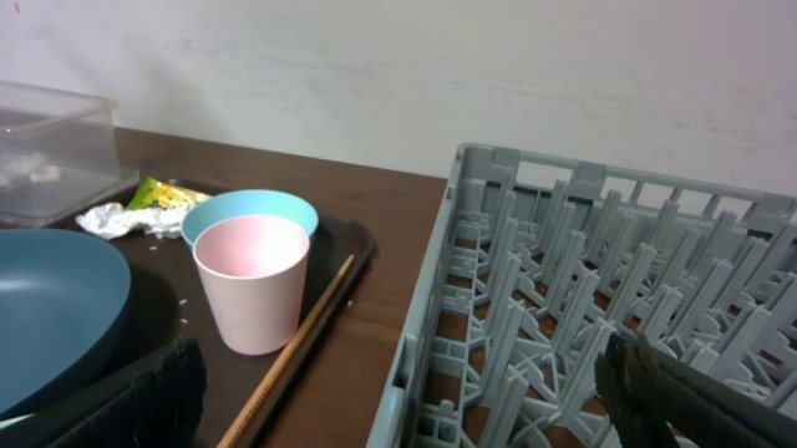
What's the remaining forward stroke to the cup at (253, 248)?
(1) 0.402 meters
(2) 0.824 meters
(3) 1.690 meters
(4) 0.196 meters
(4) 0.196 meters
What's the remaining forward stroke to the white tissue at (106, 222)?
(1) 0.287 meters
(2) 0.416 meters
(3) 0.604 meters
(1) 0.287 meters
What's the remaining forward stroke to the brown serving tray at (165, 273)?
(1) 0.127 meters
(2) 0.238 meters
(2) 0.238 meters
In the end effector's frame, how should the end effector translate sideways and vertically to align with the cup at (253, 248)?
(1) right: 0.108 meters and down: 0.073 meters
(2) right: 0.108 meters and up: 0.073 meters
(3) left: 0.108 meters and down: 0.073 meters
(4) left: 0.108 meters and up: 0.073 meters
(3) left: 0.108 meters and down: 0.073 meters
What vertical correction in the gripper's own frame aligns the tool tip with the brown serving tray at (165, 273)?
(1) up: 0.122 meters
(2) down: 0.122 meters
(2) down: 0.122 meters
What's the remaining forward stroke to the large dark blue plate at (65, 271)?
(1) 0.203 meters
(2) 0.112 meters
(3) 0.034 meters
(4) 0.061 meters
(1) 0.203 meters
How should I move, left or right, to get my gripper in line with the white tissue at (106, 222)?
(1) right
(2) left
(2) left
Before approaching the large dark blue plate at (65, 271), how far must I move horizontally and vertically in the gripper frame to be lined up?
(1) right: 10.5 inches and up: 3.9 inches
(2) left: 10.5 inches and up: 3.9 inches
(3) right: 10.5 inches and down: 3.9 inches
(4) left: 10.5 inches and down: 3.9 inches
(4) left: 10.5 inches and down: 3.9 inches
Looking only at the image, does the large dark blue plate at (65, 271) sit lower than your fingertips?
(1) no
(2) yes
(1) no
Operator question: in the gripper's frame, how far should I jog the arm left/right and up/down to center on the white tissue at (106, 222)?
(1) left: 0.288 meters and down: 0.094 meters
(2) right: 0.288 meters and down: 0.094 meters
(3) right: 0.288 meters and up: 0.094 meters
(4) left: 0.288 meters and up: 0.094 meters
(1) left: 0.288 meters and down: 0.094 meters
